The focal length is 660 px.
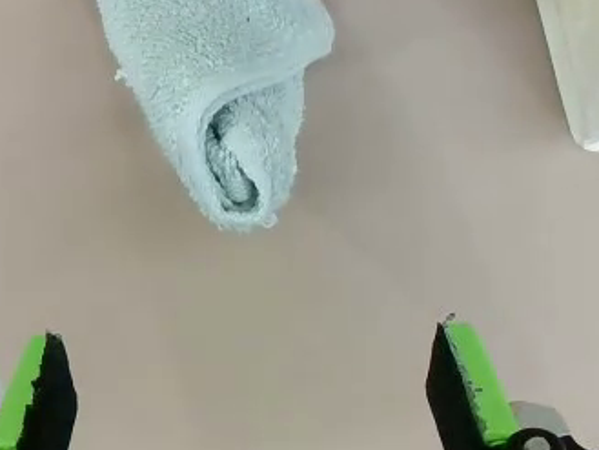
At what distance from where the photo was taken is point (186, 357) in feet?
1.311

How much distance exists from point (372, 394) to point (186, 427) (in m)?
0.122

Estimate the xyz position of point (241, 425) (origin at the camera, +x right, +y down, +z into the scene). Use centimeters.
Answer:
(-3.6, 13.1, 41.5)

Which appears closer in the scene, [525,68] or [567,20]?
[567,20]

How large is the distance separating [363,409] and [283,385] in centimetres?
5.4

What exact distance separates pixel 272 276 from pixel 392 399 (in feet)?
0.378

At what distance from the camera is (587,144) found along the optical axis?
356 millimetres

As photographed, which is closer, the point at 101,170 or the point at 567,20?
the point at 567,20

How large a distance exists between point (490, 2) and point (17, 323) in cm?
34.4

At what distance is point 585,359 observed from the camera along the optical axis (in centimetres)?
40.6

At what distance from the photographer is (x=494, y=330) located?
0.398 m

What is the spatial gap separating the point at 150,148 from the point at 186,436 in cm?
19.2

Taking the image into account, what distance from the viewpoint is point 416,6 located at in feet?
1.109

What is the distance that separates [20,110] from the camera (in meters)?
0.351

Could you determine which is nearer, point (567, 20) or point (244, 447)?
point (567, 20)

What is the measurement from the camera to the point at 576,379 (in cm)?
41.1

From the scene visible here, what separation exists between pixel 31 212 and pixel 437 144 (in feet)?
0.785

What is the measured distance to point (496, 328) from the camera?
397mm

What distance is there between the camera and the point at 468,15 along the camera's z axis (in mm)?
340

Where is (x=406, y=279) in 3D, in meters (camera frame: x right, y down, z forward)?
(0.063, 0.032, 0.386)

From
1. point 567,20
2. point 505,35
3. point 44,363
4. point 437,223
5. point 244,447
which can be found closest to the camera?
point 44,363

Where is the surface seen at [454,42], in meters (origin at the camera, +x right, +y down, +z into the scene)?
(0.086, -0.098, 0.344)

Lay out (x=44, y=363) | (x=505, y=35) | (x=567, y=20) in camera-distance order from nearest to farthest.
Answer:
(x=44, y=363), (x=567, y=20), (x=505, y=35)
